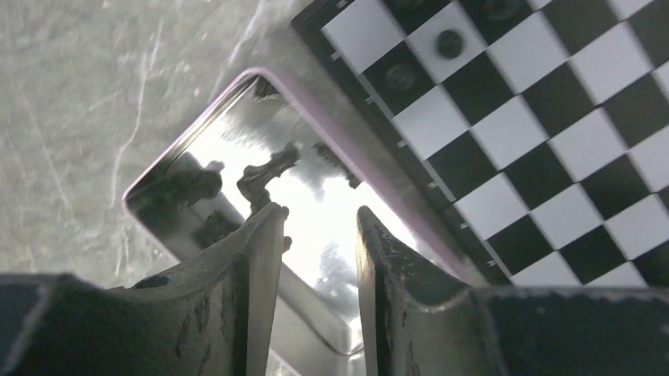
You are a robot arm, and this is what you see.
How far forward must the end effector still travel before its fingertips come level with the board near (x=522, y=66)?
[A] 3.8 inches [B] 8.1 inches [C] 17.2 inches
[A]
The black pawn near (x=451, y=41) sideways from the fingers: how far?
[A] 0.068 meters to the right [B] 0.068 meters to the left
[A]
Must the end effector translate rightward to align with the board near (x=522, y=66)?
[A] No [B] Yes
[B]
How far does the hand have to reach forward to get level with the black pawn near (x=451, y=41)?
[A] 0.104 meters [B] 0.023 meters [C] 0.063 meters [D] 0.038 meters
[A]
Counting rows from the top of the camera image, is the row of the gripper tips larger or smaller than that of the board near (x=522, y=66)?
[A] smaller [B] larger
[B]
